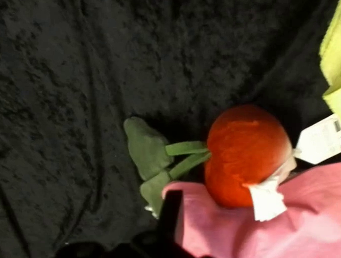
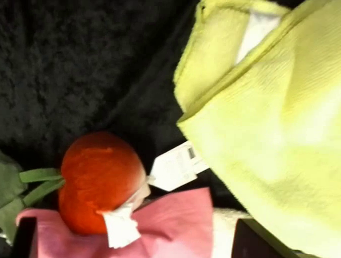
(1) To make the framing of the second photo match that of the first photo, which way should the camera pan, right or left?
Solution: Left
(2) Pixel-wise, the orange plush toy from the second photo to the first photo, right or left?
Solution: Right
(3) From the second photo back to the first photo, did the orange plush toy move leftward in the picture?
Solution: No
